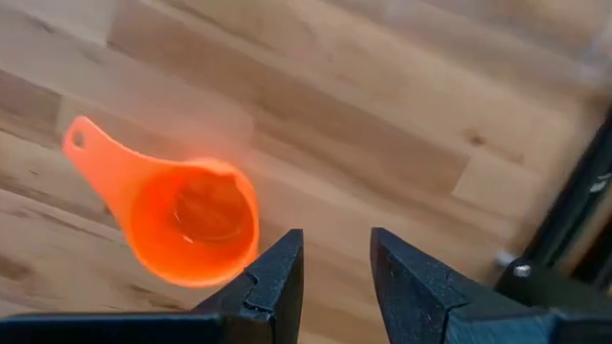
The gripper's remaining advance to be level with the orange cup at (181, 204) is 0.147 meters.
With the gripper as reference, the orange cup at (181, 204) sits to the left.
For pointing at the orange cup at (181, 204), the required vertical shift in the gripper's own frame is down.
